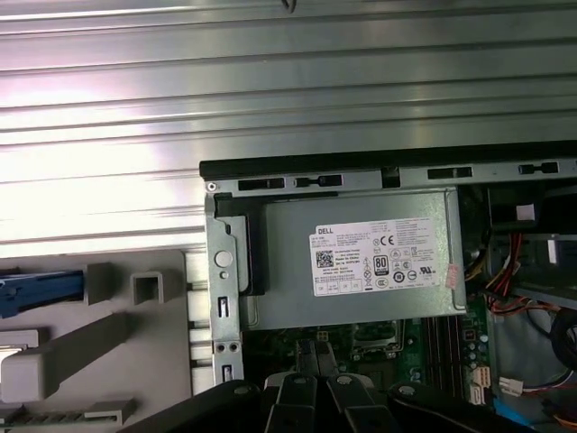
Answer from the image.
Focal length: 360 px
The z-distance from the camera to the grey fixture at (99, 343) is 309 millimetres.
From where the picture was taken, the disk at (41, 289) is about 272 millimetres away.
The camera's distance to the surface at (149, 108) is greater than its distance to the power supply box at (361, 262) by 162 millimetres.
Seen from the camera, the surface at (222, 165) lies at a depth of 205 millimetres.
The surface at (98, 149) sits 375 millimetres from the camera.
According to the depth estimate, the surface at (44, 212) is 371 millimetres from the camera.
